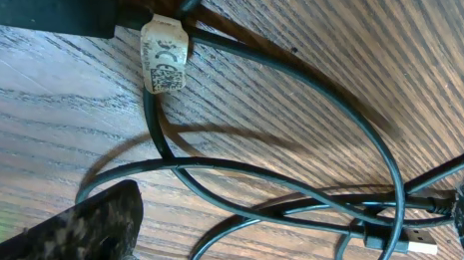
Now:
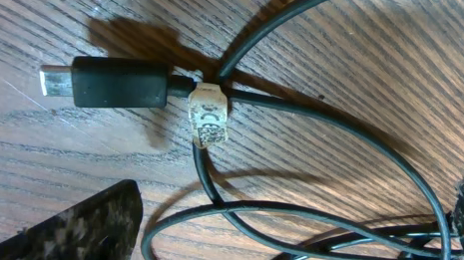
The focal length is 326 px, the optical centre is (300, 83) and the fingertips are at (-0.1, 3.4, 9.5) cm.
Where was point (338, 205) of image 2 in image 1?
[297, 170]
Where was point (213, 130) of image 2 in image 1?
[168, 74]
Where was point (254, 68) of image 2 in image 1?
[223, 7]
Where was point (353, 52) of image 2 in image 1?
[335, 2]
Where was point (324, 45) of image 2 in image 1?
out of view
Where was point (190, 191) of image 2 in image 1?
[136, 144]
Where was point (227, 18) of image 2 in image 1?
out of view
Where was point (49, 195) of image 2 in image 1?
out of view
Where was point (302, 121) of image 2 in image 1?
[270, 74]
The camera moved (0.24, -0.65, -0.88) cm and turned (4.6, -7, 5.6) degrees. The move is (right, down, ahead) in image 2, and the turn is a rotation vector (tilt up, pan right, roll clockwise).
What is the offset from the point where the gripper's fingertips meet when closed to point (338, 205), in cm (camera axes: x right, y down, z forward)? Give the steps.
Match in image 1: (297, 170)
Lens distortion: small
Corrected for the turn = (297, 170) rotated by (-4.6, 7, -5.6) degrees = (348, 197)
Parallax in x = 348 - 338 = 10 px
Pixels from centre = 348 - 300 = 48 px
Depth = (focal length * move right - pixels from centre * move ahead) / parallax = (326 * 0.24 - 48 * (-0.88)) / 10 = (78.24 - (-42.24)) / 10 = 120.48 / 10 = 12.0 cm
Right of the camera = (x - centre x) * depth / focal length = (338 - 300) * 12.0 / 326 = 1.4 cm
Down from the camera = (y - centre y) * depth / focal length = (205 - 83) * 12.0 / 326 = 4.5 cm
Offset = (right, down, depth) - fingertips = (1.4, 4.5, 12.0) - (-0.1, 3.4, 9.5) = (1.5, 1.1, 2.5) cm
Would the fingertips close on that exact spot? no
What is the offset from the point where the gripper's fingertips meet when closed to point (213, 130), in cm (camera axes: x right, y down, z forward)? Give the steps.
Match in image 1: (168, 74)
Lens distortion: small
Corrected for the turn = (168, 74) rotated by (-4.6, 7, -5.6) degrees = (213, 111)
Parallax in y = 111 - 130 = -19 px
Pixels from centre = 111 - 83 = 28 px
Depth = (focal length * move down - pixels from centre * move ahead) / parallax = (326 * (-0.65) - 28 * (-0.88)) / (-19) = (-211.9 - (-24.64)) / (-19) = -187.26 / (-19) = 9.9 cm
Right of the camera = (x - centre x) * depth / focal length = (213 - 300) * 9.9 / 326 = -2.6 cm
Down from the camera = (y - centre y) * depth / focal length = (130 - 83) * 9.9 / 326 = 1.4 cm
Offset = (right, down, depth) - fingertips = (-2.6, 1.4, 9.9) - (-0.1, 3.4, 9.5) = (-2.5, -2.0, 0.4) cm
Would the fingertips close on that exact spot? maybe
